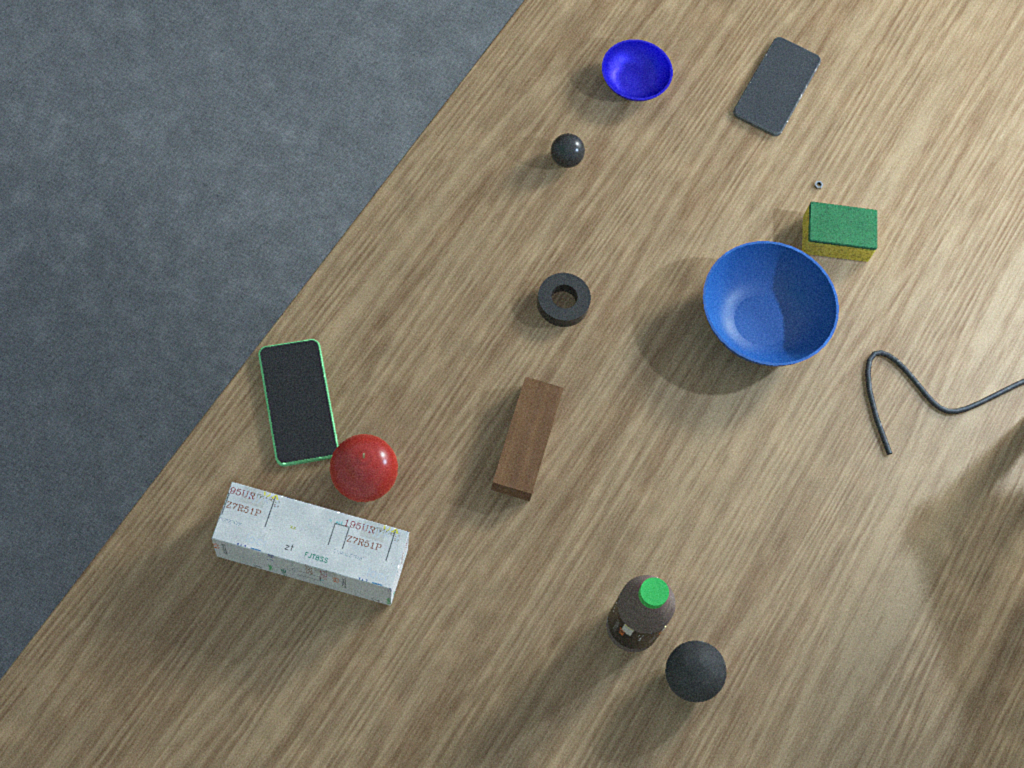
the ball at (695, 671) distance from viewpoint: 1.67 meters
depth of the spot at (450, 230): 1.92 meters
depth at the bowl at (770, 303): 1.92 meters
